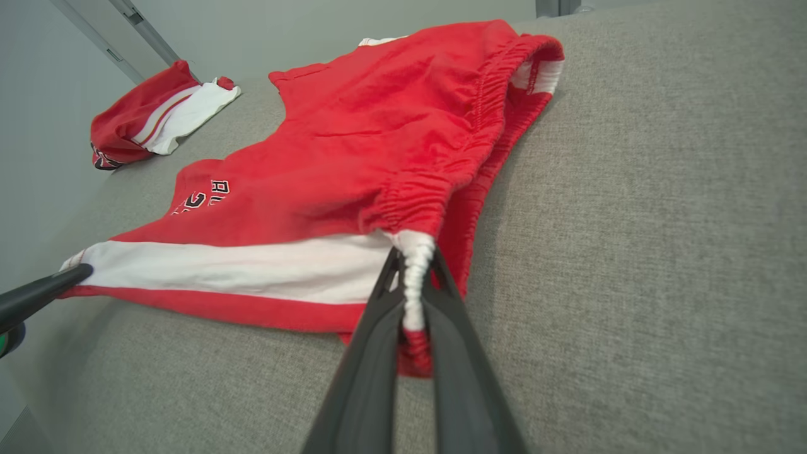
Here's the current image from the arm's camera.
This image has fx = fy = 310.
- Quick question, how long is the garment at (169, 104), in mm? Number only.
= 182
